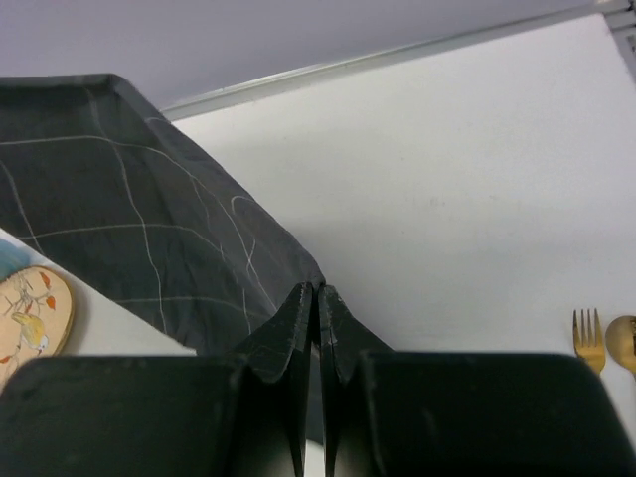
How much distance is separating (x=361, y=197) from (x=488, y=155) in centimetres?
16.1

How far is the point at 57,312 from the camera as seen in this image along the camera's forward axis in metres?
0.586

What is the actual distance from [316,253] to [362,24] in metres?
0.337

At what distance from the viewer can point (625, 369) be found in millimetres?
344

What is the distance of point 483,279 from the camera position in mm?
417

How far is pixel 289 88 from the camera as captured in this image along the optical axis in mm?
623

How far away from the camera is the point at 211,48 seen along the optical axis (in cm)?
59.0

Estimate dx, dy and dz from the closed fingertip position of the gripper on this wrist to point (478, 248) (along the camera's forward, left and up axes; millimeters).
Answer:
(282, -181, 8)

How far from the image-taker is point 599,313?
1.219ft

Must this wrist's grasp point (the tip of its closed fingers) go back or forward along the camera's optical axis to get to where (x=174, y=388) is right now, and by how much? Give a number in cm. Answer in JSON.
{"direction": "back", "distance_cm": 11.5}

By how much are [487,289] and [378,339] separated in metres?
0.362

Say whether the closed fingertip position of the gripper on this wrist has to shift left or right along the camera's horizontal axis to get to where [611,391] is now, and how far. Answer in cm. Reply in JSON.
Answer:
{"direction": "right", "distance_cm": 2.4}

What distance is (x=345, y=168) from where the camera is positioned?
1.723 feet

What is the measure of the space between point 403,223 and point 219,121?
35.6 centimetres

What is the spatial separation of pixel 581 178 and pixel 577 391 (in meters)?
0.486

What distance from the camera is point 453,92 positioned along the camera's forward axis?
520 mm

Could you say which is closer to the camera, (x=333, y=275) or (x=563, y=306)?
(x=563, y=306)

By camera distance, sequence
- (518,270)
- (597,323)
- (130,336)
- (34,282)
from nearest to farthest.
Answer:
1. (597,323)
2. (518,270)
3. (130,336)
4. (34,282)

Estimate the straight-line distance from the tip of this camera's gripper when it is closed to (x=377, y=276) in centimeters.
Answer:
31.4

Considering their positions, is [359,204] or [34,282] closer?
[359,204]

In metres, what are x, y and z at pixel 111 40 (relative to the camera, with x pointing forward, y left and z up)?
(0.572, 0.299, 0.291)

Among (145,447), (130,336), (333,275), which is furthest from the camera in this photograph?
(130,336)

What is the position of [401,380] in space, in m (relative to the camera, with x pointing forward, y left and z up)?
(0.038, -0.009, -0.014)

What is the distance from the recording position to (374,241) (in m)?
0.471

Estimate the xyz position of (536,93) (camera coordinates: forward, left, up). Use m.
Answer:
(0.482, -0.276, 0.178)

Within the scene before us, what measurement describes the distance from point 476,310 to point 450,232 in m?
0.093

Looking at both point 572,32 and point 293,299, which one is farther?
point 572,32
